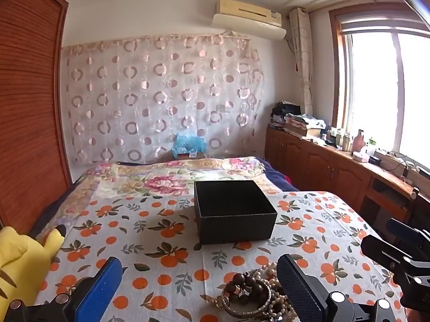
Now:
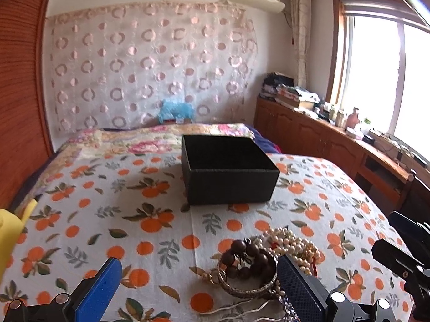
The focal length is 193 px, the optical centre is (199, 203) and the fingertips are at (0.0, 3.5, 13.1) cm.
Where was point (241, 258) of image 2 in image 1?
[241, 287]
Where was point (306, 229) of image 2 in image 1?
[301, 261]
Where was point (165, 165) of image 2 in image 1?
[180, 208]
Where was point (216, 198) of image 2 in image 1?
[223, 238]
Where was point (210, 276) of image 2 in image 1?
[216, 301]
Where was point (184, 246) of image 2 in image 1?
[196, 278]
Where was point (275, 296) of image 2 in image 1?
[268, 317]
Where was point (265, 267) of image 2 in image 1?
[260, 294]
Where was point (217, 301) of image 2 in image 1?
[221, 321]
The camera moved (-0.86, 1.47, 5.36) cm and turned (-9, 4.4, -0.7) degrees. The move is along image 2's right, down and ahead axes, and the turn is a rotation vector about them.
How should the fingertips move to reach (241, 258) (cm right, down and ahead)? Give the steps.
Match in image 1: (241, 287)
Lens distortion: too large to triangulate
Estimated depth: about 18.6 cm
Right of the camera: about 4.2 cm
Down from the camera: about 5.5 cm
Offset = (right, down, depth) - fingertips = (4.2, 5.5, 18.6) - (0.0, 3.5, 13.1) = (4.2, 2.0, 5.5) cm
Is that point where the fingertips would close? no
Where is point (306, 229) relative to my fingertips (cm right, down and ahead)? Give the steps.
Match in image 1: (301, 261)
Lens distortion: too large to triangulate
Estimated depth: about 24.4 cm
Right of the camera: about 15.2 cm
Down from the camera: about 3.7 cm
Offset = (right, down, depth) - fingertips = (15.2, 3.7, 24.4) - (0.0, 3.5, 13.1) = (15.2, 0.2, 11.3) cm
Is that point where the fingertips would close? no
